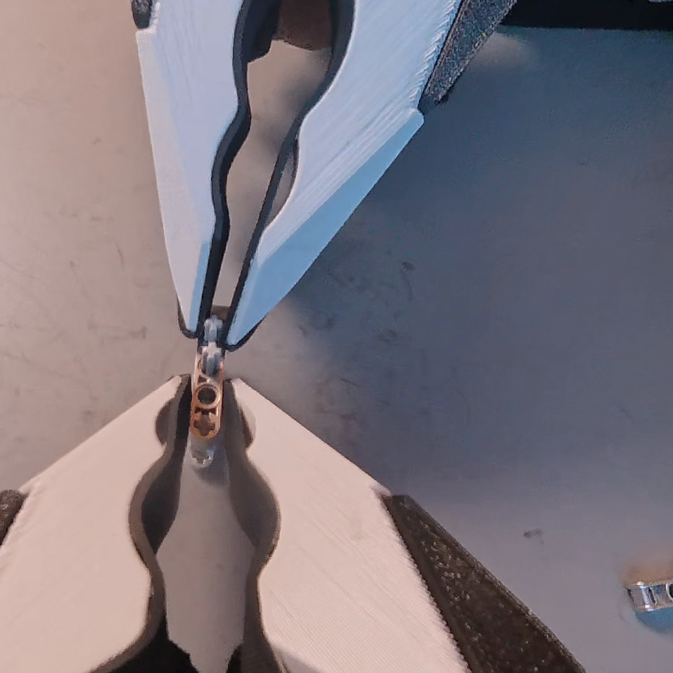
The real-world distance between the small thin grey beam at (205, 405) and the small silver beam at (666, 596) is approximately 15.0 centimetres.
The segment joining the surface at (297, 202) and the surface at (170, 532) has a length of 9.3 centimetres.
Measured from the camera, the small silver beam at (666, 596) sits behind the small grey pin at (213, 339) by 4.0 centimetres.
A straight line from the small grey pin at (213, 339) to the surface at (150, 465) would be 5.2 centimetres long.
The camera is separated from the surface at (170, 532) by 14.8 centimetres.
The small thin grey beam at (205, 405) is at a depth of 13.6 centimetres.
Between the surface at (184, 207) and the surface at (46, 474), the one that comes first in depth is the surface at (46, 474).
